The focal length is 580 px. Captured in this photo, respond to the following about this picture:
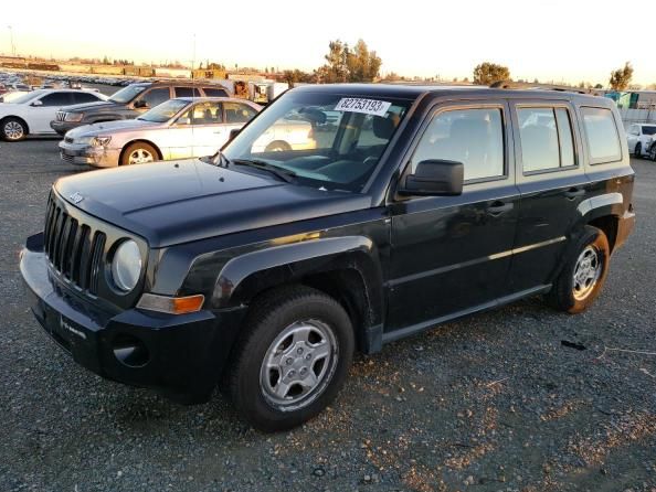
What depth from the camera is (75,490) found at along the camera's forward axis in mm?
2690

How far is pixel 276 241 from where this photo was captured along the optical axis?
2911 millimetres

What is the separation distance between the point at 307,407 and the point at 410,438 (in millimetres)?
600

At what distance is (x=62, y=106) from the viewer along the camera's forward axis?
58.9 ft

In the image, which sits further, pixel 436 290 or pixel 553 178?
pixel 553 178

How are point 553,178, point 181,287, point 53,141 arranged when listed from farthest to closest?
point 53,141
point 553,178
point 181,287

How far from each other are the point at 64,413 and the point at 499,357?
2945 mm

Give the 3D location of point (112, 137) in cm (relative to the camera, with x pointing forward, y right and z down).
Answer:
(1100, -407, -205)

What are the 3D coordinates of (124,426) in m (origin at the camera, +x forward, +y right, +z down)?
(3.20, -1.12, 1.00)

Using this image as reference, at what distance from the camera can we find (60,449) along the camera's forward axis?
9.76ft

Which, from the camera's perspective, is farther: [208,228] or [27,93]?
[27,93]

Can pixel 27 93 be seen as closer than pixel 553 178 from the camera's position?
No

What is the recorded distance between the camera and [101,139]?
11.0m

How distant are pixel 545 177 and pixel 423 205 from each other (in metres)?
1.40

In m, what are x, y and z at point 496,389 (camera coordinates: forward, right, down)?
(3.83, 1.11, 0.95)

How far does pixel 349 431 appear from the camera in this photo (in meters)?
3.28

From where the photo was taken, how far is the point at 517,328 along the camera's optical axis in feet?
16.0

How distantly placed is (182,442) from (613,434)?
8.08ft

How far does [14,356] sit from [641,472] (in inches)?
153

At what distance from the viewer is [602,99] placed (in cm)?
522

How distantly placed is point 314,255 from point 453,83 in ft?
7.55

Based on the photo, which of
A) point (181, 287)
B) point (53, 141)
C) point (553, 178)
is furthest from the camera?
point (53, 141)

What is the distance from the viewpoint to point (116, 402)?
3427 millimetres
